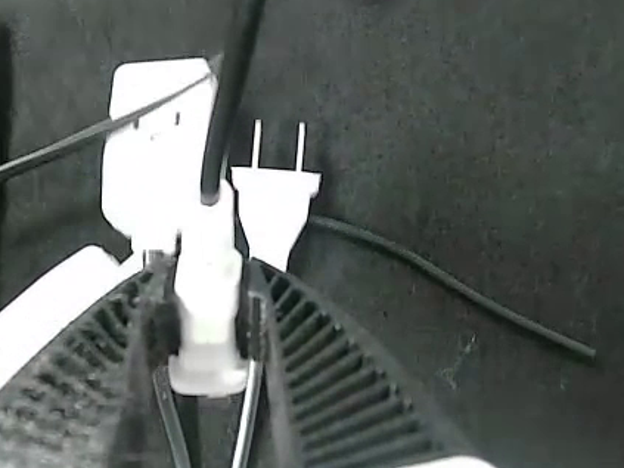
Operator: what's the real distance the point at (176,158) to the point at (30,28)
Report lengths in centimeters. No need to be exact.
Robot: 8 cm
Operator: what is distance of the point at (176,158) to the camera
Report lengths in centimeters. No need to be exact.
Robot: That's 18 cm.
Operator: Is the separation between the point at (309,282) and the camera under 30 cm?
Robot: Yep
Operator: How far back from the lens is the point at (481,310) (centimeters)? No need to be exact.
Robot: Looks like 18 cm.
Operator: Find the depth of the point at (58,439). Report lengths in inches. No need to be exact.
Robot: I'd say 3 in.
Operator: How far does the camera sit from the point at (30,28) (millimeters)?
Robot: It's roughly 209 mm from the lens.
